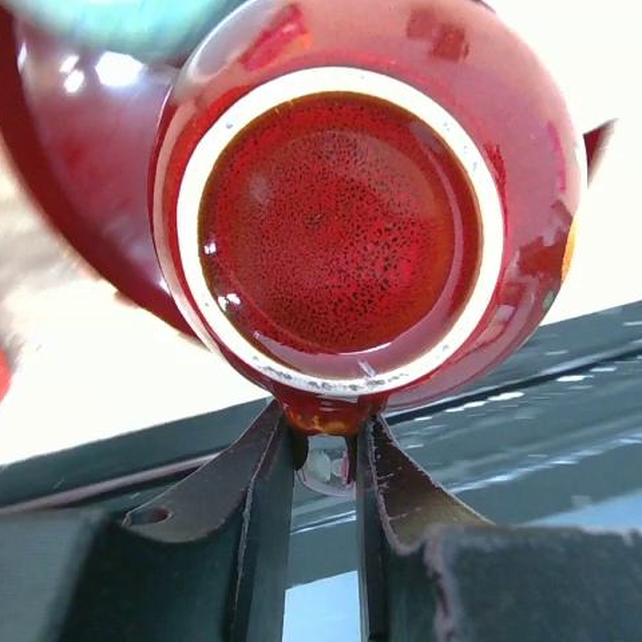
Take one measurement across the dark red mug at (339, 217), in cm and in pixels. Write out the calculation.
Real size: about 8.0 cm
Edges: (153, 217), (573, 217)
Apparent size = 573 - 153 = 420 px
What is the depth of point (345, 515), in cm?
35.8
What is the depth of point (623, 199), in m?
0.311
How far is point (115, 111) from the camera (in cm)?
25.1
